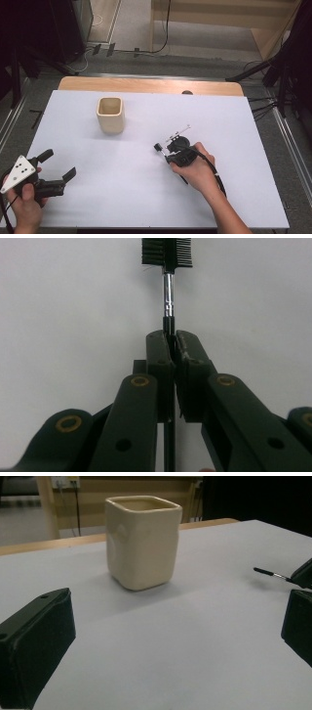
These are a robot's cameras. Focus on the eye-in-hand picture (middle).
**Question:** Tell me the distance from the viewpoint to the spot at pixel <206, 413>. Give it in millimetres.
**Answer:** 77 millimetres

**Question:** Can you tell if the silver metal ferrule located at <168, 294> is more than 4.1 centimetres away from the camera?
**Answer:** Yes

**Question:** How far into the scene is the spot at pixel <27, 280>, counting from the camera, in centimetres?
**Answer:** 12.7 centimetres

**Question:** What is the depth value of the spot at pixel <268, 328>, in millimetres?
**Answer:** 114 millimetres

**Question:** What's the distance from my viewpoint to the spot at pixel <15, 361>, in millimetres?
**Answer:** 124 millimetres

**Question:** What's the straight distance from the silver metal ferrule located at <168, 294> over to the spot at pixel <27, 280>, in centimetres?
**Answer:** 8.9 centimetres

